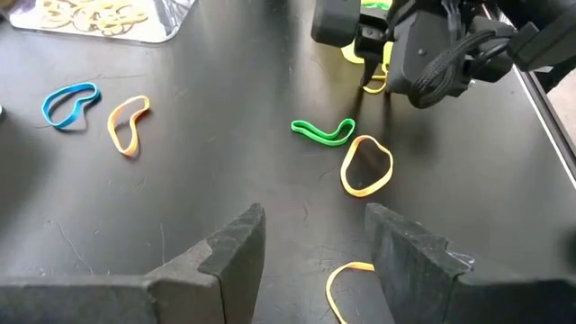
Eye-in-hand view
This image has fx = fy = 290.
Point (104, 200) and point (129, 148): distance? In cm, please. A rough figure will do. approx. 5 cm
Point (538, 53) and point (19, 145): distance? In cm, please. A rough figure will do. approx. 43 cm
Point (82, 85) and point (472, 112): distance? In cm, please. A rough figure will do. approx. 45 cm
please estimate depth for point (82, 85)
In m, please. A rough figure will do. approx. 0.33 m
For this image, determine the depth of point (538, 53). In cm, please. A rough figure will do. approx. 18 cm
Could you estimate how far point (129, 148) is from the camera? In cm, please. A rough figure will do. approx. 28 cm
